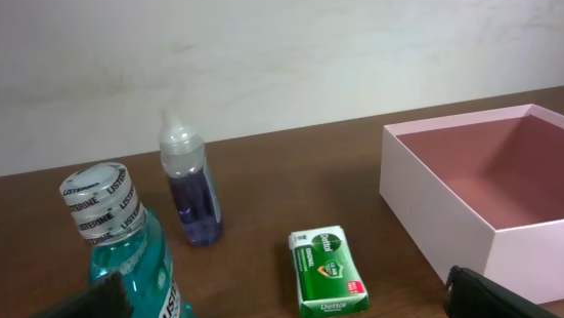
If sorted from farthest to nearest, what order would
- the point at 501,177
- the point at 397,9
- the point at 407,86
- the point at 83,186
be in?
the point at 407,86 > the point at 397,9 > the point at 501,177 > the point at 83,186

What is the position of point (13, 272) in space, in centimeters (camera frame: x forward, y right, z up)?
(36.8, -29.6, -12.5)

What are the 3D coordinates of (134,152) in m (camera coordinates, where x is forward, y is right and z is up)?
(0.618, -0.271, 0.012)

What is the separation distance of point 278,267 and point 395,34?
47.5cm

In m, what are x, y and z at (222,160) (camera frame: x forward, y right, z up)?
(0.555, -0.098, -0.003)

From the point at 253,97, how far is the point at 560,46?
2.066 ft

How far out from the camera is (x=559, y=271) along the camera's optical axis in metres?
0.237

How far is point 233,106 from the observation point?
61.1cm

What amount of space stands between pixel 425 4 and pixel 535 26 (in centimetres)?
24.4

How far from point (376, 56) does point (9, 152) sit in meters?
0.669

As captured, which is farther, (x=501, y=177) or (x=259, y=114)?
(x=259, y=114)

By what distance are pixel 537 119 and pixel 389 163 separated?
0.184 metres

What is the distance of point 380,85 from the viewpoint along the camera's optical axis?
0.636m

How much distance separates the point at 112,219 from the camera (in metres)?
0.162

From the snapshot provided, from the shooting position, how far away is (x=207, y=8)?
1.758 ft

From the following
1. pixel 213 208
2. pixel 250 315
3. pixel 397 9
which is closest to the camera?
pixel 250 315

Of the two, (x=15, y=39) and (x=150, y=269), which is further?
(x=15, y=39)

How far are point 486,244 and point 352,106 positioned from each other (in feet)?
1.480

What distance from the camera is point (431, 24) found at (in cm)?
60.0

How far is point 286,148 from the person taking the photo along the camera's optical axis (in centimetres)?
57.2

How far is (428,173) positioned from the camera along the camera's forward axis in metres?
0.292

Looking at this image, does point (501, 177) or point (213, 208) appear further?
point (501, 177)

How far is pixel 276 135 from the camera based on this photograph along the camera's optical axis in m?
0.622
